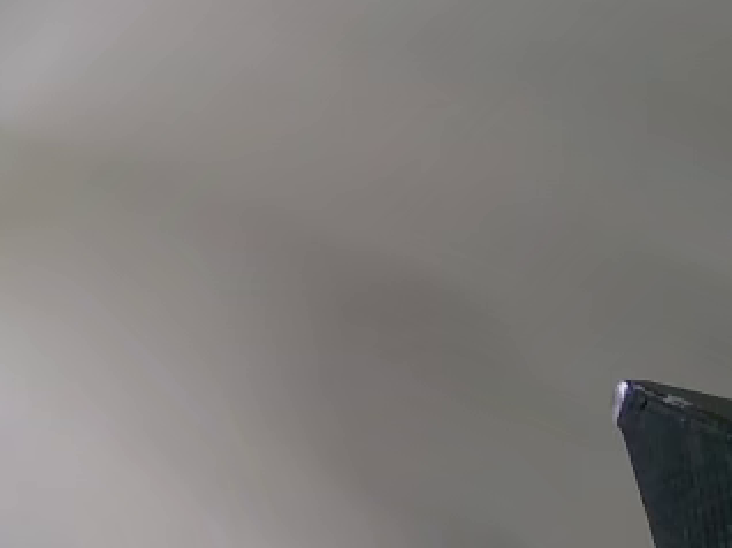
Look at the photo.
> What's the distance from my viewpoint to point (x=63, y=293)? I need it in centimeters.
17.9 centimeters
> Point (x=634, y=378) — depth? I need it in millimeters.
123 millimeters
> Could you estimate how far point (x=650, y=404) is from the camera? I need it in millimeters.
100 millimeters
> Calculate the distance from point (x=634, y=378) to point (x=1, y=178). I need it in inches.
5.8 inches
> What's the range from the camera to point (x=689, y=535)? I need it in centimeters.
9.1 centimeters
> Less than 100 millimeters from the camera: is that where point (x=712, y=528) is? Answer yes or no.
yes
